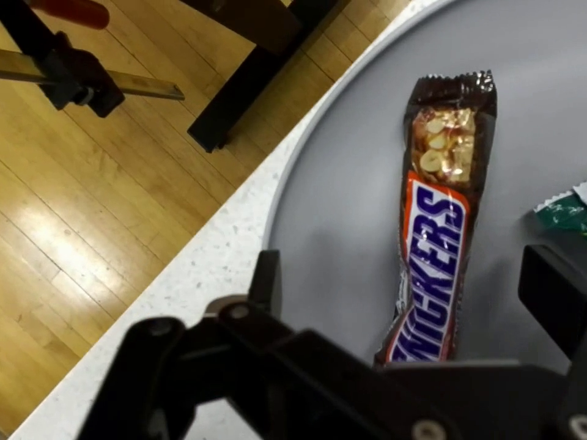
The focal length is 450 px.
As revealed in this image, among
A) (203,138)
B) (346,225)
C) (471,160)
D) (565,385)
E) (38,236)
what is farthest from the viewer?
(38,236)

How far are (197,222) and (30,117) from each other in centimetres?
50.8

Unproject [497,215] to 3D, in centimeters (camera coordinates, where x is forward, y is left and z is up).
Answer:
(17.8, -8.3, 0.2)

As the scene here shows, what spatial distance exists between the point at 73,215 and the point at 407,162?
123.8 centimetres

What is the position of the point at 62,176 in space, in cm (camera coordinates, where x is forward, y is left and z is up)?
(120.9, 60.8, 11.4)

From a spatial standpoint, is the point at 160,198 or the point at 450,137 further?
the point at 160,198

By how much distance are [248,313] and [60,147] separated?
4.098 ft

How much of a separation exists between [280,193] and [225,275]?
56mm

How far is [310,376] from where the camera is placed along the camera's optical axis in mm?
83

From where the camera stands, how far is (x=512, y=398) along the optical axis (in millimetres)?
82

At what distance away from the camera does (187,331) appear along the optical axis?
112 millimetres

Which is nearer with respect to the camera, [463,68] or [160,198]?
[463,68]

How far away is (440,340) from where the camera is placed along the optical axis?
0.162m

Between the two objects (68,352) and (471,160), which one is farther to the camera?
(68,352)

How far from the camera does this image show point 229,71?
41.57 inches

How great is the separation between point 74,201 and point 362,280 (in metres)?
1.193

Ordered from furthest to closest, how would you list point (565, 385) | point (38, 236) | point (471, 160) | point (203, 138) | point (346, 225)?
point (38, 236)
point (203, 138)
point (346, 225)
point (471, 160)
point (565, 385)

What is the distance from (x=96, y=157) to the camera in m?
1.177

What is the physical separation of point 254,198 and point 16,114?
1243 millimetres

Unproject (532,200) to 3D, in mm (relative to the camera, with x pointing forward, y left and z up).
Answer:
(174, -96, 8)

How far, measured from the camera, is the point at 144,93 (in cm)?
35.3

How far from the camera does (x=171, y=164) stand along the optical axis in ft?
3.745

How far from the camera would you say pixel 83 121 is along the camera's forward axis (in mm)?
1161
